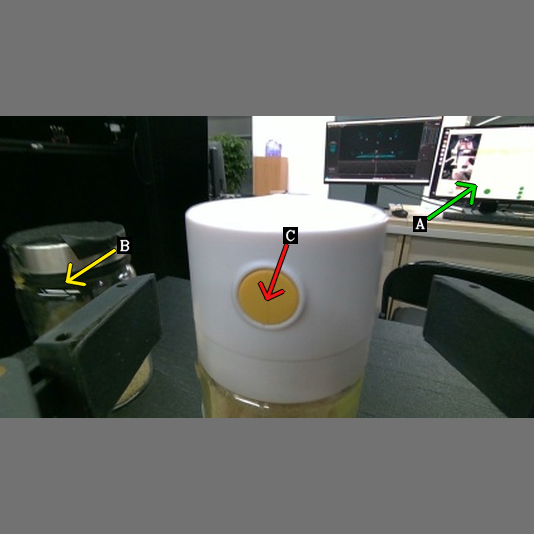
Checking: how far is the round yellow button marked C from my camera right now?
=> 63mm or so.
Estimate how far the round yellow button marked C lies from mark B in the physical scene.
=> Somewhere around 123mm.
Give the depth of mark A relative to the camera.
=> Close to 1371mm.
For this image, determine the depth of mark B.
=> 135mm from the camera.
